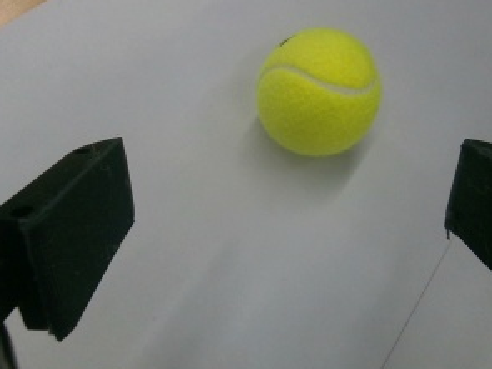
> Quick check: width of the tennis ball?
Around 63 mm
